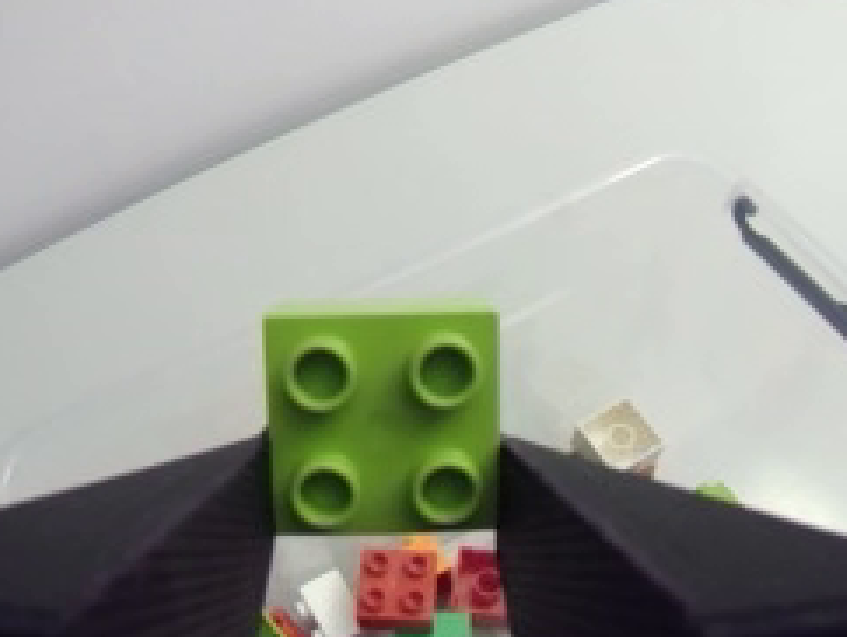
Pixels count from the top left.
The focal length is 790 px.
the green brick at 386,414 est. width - 3.1 cm.
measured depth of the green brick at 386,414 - 10.4 cm.
